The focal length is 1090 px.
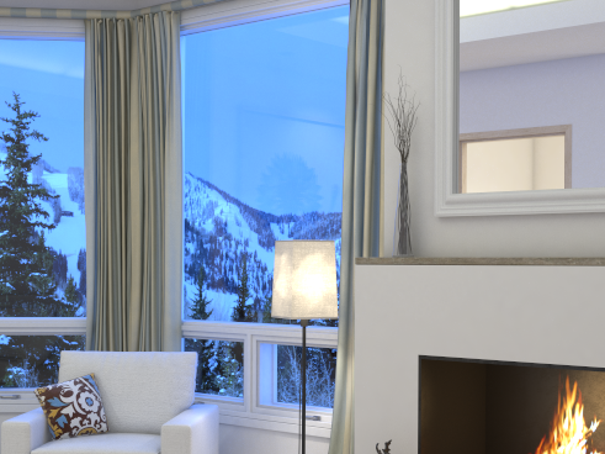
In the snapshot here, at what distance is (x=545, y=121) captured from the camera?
3.73 metres

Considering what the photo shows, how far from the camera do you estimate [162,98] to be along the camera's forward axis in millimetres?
5512

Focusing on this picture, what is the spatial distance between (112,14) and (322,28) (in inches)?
49.0

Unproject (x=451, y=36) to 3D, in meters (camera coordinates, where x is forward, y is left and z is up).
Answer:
(3.96, -0.54, 0.69)

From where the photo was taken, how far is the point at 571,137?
3.67m

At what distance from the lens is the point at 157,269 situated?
218 inches

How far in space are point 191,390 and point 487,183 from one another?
1.77m

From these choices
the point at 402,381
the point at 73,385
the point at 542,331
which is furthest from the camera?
the point at 73,385

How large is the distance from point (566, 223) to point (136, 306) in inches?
102

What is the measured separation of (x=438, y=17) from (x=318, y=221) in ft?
4.26

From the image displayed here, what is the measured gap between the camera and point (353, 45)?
15.4ft

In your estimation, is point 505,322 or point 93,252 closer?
point 505,322

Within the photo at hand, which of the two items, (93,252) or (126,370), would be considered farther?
(93,252)

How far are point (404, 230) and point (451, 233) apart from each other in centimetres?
17

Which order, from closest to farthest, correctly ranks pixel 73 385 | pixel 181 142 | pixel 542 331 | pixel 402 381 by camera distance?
pixel 542 331 → pixel 402 381 → pixel 73 385 → pixel 181 142

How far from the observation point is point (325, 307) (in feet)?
14.5

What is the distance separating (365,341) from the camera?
4.09 m

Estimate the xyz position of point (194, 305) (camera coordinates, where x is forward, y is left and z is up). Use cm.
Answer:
(551, 55, -40)

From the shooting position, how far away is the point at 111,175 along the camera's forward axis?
5670 mm

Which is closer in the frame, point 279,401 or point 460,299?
point 460,299

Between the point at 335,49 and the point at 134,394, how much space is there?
5.87ft

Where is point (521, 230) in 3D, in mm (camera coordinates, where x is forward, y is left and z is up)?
(3789, -762, -11)

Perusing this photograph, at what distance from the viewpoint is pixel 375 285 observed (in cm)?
407
